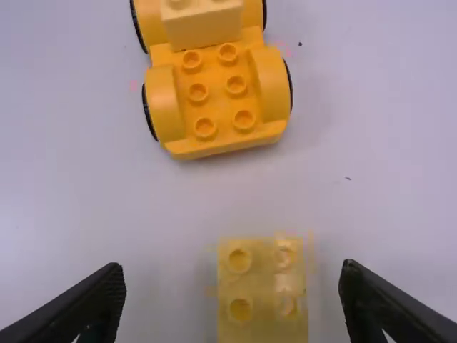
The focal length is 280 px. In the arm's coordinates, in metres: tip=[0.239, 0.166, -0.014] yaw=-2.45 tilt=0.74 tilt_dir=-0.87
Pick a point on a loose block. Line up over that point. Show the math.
Loose block: pixel (263, 290)
Where the gripper would land: (231, 277)
Gap right in the image ≈ 0.010 m
Gap up in the image ≈ -0.005 m
Image right, in the arm's axes = (cos(yaw), sin(yaw)) = (cos(-2.45), sin(-2.45)) = (-0.770, -0.638)
Image up, in the arm's axes = (-sin(yaw), cos(yaw)) = (0.638, -0.770)
Move = gap right · image right + gap up · image up = 0.010 · (-0.770, -0.638) + (-0.005) · (0.638, -0.770) = (-0.011, -0.003) m
New position = tip + move = (0.239, 0.166) + (-0.011, -0.003) = (0.228, 0.163) m
Distance to move = √((-0.011)² + (-0.003)²) = 0.011 m
Lined up already (within 0.02 m)? 0.011 < 0.02, so yes
